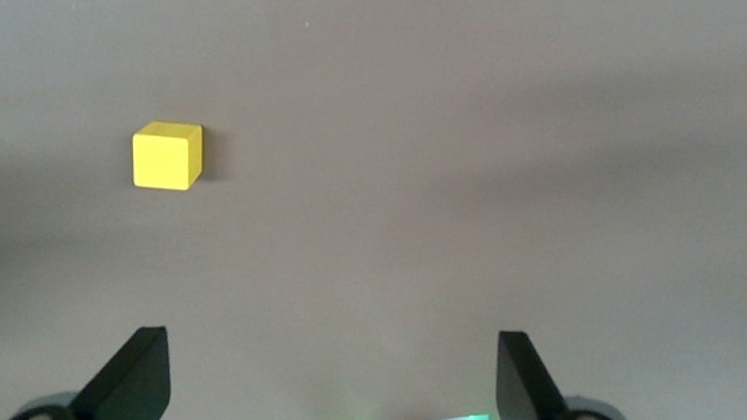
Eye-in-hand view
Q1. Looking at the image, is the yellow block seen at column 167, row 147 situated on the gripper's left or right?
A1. left

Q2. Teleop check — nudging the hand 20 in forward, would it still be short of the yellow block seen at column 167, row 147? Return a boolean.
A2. false

